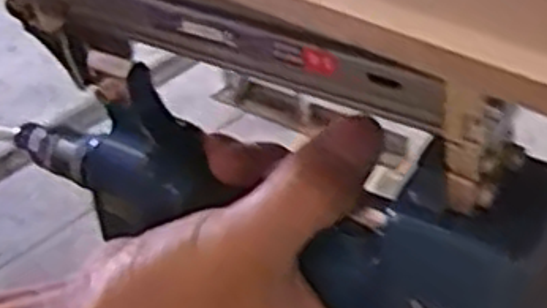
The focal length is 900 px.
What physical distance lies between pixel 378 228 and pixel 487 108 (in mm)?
76

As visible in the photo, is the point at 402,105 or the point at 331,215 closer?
the point at 402,105

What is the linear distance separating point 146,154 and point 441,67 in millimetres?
153

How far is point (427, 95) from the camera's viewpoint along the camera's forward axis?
0.823 feet

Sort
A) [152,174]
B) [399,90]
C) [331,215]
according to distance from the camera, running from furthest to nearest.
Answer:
[152,174]
[331,215]
[399,90]

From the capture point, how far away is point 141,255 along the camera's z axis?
0.33 meters

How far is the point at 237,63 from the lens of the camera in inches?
11.98

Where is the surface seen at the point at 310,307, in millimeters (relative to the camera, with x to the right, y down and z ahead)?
(14, 56, 330)

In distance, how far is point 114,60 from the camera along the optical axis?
0.35 m

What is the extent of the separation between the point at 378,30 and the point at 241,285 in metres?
0.11

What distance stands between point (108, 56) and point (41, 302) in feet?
0.31

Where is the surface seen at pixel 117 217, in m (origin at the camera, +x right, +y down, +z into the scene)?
(-0.062, 0.026, 0.371)

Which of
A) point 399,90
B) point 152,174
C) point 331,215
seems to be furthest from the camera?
point 152,174

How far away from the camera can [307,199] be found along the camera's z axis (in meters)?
0.30

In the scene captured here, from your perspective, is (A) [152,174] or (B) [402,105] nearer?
(B) [402,105]

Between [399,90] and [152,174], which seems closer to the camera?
[399,90]

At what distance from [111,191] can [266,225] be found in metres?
0.09

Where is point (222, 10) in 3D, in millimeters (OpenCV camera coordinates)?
(-16, -45, 287)

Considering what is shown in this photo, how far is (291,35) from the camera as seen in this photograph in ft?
0.89

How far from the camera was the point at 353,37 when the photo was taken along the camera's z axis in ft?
0.85

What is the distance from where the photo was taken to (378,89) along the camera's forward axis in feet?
0.86

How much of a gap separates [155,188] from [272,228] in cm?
7.4

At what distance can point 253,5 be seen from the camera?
0.28 meters
